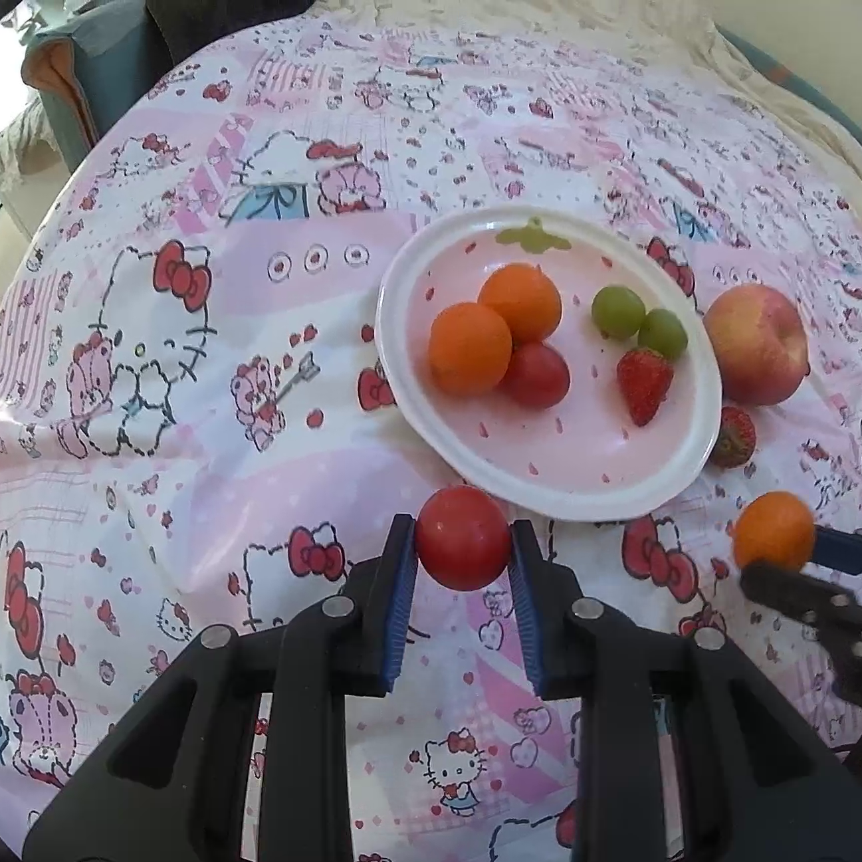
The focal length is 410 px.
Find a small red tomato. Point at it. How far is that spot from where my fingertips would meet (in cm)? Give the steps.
Where the fingertips would meet: at (459, 533), depth ≈ 13.1 cm
Small red tomato: at (536, 373), depth ≈ 18.9 cm
Ahead = object depth - fingertip depth = 18.9 - 13.1 = 5.8 cm
Right of the fingertips ≈ 3.6 cm
Down from the fingertips ≈ -6.0 cm
Distance = √(ahead² + right² + down²) = √(5.8² + 3.6² + (-6.0)²) = 9.1 cm
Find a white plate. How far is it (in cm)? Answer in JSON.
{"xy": [676, 485], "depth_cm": 17.7}
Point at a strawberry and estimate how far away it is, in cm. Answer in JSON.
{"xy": [645, 385], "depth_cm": 20.3}
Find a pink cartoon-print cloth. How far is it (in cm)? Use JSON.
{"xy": [193, 399], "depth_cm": 17.1}
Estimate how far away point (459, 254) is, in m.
0.225
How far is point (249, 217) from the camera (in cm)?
19.6
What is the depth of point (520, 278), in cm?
19.1
